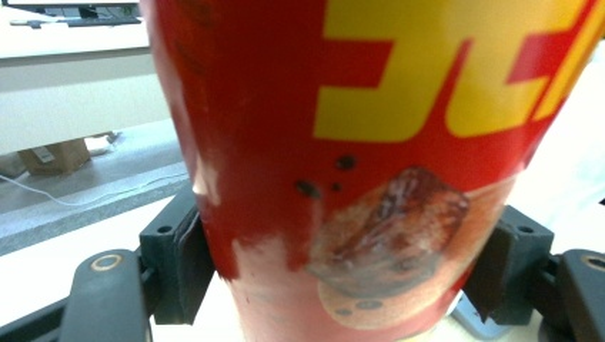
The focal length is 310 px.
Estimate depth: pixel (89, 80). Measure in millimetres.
It's about 1280 mm away.

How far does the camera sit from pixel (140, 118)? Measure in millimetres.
That's 1477 mm.

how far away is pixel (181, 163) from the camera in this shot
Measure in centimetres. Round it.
The depth is 181 cm.

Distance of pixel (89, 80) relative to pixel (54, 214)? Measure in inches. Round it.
Somewhere around 24 in.

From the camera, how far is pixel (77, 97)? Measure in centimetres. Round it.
It's roughly 128 cm from the lens.

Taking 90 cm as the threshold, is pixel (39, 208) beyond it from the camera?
yes

